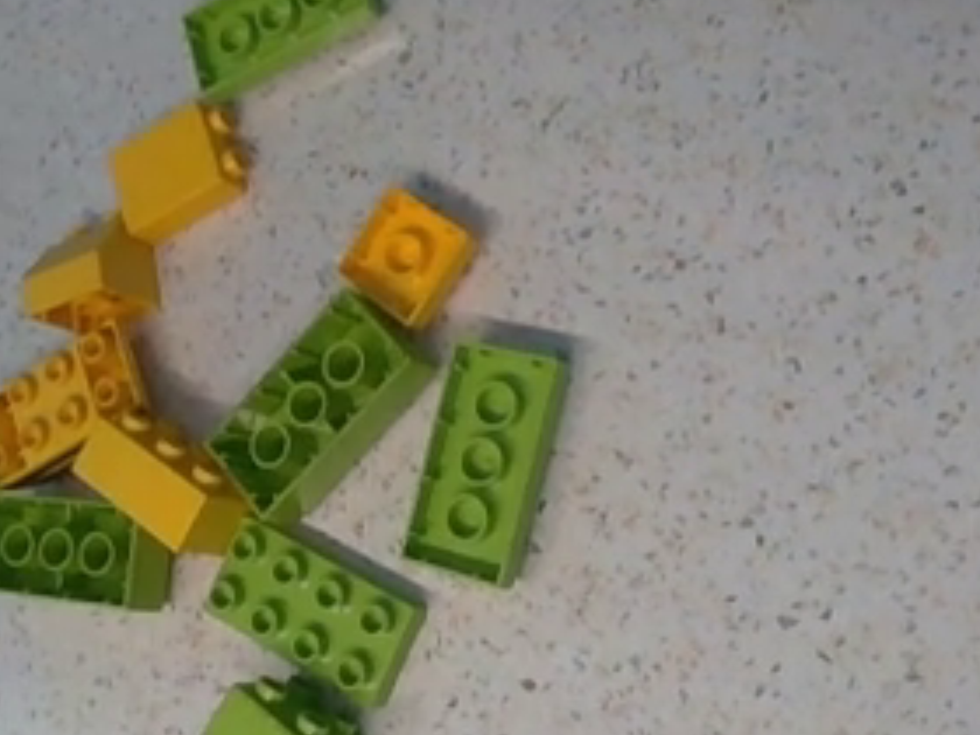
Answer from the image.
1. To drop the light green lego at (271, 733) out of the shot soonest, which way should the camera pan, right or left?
Right
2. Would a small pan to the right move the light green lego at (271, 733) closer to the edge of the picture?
Yes
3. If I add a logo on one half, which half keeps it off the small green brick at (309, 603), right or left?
Right
